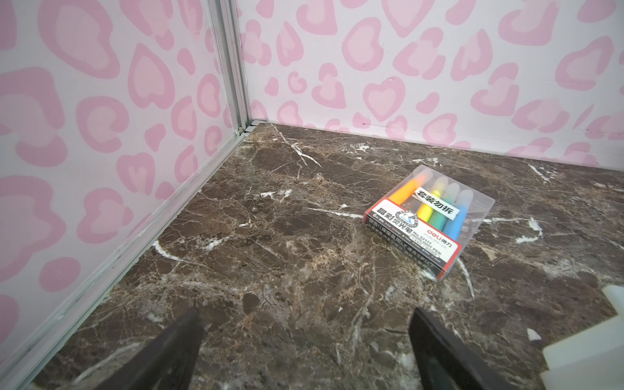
Q1. The surface at (257, 300) and the surface at (440, 61): how much farther off is the second one?
A1. 15.3 centimetres

Q2. Estimate the distance between the camera and the surface at (240, 265).
A2. 22.5 centimetres

Q3. The surface at (434, 67) or the surface at (281, 332), which one's closer?
A3. the surface at (281, 332)

Q4. Given the surface at (493, 147) and the surface at (73, 49), return the one farther from the camera.
A4. the surface at (493, 147)

Q5. The surface at (493, 147) is how far from the surface at (257, 300)?
A5. 47.8 centimetres

